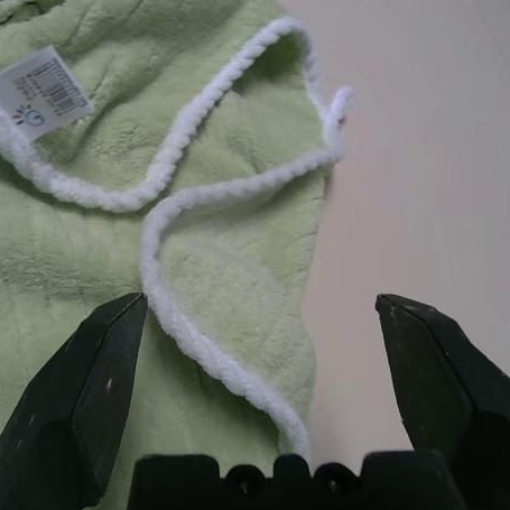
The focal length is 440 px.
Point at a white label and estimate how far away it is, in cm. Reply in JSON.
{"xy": [39, 91], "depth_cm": 14.2}
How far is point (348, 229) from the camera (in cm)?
24.1
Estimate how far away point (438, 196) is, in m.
0.281
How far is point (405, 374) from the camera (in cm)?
10.7
